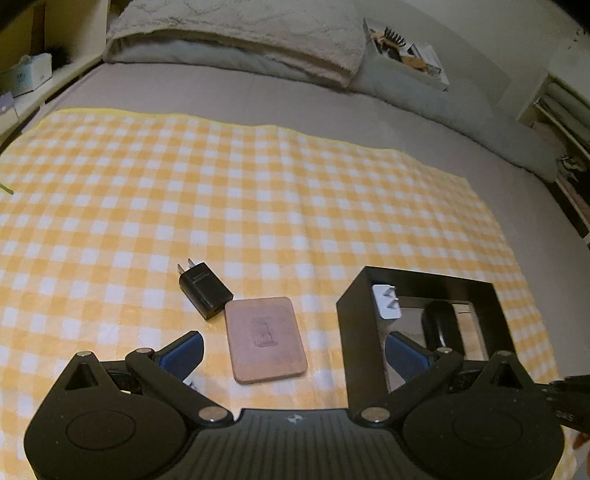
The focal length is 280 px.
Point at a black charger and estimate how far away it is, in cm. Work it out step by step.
Pixel: (205, 295)
Endpoints: (187, 269), (222, 311)
Size in pixels = √((222 − 187)² + (311 − 269)²) = 55 px
Real size ≈ 5.0 cm
Depth = focal length × real size / size in pixels = 280 × 5.0 / 55 = 25.5 cm
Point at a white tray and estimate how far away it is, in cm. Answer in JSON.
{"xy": [405, 52], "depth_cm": 69.6}
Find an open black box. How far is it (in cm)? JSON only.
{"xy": [344, 332], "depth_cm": 26.2}
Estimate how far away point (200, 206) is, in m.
0.311
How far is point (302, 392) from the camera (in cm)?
22.7
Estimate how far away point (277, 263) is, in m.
0.299
